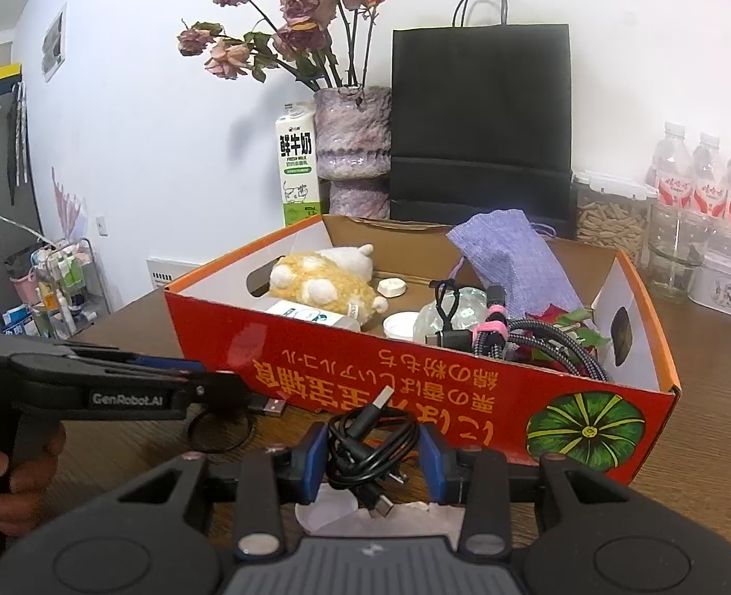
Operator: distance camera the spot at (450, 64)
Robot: I'd say 44.6 centimeters.
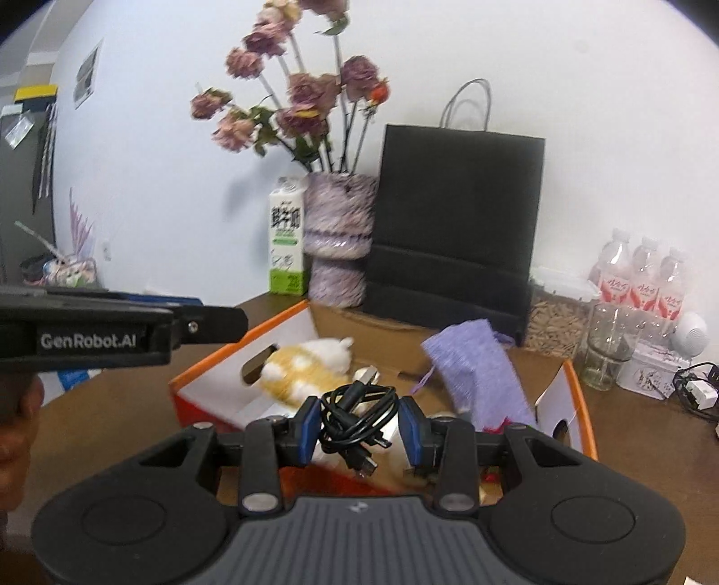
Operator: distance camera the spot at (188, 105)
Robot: I'd say 73.9 centimeters.
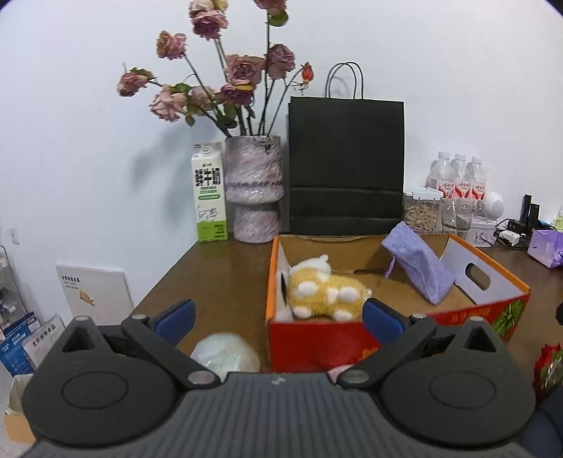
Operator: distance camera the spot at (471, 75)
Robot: I'd say 50.9 centimeters.
